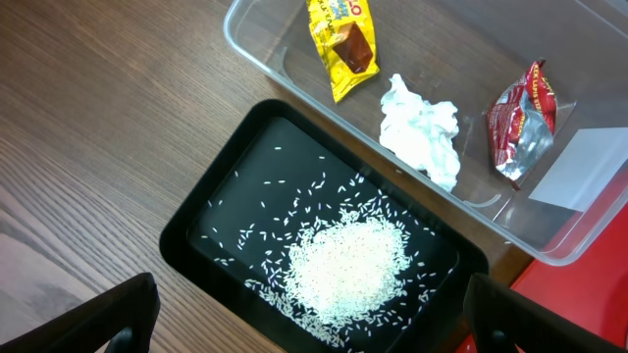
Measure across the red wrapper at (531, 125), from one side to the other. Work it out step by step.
Actual size: about 6.1 cm
Opposite edges: (497, 100), (553, 142)
Apparent size = sqrt((553 - 497)^2 + (142 - 100)^2) = 70 px
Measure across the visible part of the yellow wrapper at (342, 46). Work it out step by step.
Actual size: about 5.3 cm
Opposite edges: (318, 51), (374, 40)
Apparent size = sqrt((374 - 318)^2 + (51 - 40)^2) = 57 px
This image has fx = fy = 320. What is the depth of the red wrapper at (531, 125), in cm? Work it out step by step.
Depth = focal length * actual size / apparent size = 320 * 6.1 / 70 = 27.9 cm
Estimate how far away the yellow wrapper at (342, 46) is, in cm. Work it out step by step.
Depth = focal length * actual size / apparent size = 320 * 5.3 / 57 = 29.8 cm
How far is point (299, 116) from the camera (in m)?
0.32
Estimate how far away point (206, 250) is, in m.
0.34
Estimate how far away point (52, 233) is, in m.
0.34
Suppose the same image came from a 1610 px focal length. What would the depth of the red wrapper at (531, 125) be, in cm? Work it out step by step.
Depth = focal length * actual size / apparent size = 1610 * 6.1 / 70 = 140.3 cm
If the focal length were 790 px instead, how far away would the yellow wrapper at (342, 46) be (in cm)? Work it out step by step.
Depth = focal length * actual size / apparent size = 790 * 5.3 / 57 = 73.5 cm
